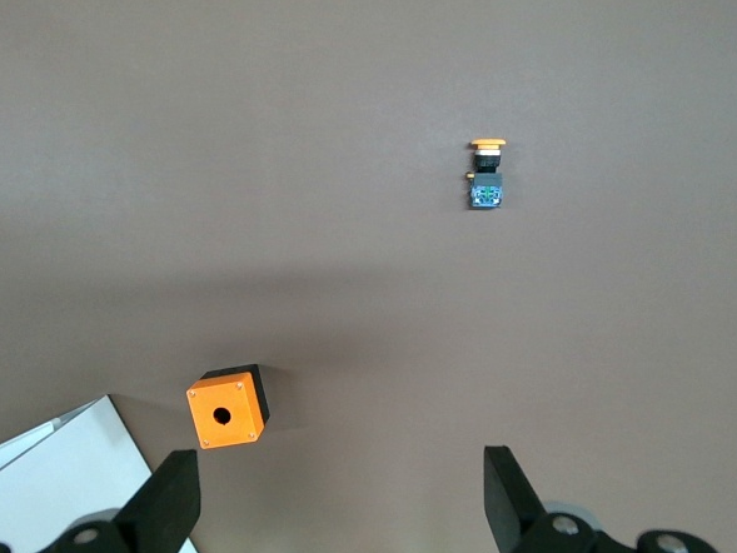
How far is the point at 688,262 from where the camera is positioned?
1.890ft

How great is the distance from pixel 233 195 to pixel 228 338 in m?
0.182

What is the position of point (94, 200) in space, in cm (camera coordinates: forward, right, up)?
(60.5, -34.2, 9.5)

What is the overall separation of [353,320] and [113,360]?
12.79 inches

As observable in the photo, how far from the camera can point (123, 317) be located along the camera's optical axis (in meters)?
0.628

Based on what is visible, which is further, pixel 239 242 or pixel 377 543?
pixel 377 543

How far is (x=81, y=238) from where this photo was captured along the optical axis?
2.014 ft

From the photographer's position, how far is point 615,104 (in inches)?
21.70

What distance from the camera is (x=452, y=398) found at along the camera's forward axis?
623 mm

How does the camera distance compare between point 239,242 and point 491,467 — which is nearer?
point 491,467

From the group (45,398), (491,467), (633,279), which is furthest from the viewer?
(45,398)

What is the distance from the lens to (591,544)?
9.8 cm

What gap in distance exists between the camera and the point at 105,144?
0.593m

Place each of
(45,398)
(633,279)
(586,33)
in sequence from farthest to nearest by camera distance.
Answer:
(45,398), (633,279), (586,33)

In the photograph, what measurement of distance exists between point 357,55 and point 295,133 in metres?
0.114

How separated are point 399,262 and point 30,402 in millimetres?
536

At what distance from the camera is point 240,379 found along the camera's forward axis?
577 mm

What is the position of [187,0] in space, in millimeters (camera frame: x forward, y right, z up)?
(559, -210, 319)

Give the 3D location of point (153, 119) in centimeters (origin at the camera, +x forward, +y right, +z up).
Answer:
(58.4, -26.0, 18.9)

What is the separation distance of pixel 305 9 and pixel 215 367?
0.450 meters

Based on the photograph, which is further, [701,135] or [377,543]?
[377,543]

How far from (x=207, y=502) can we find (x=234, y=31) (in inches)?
24.08

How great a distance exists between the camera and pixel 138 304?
2.049 feet
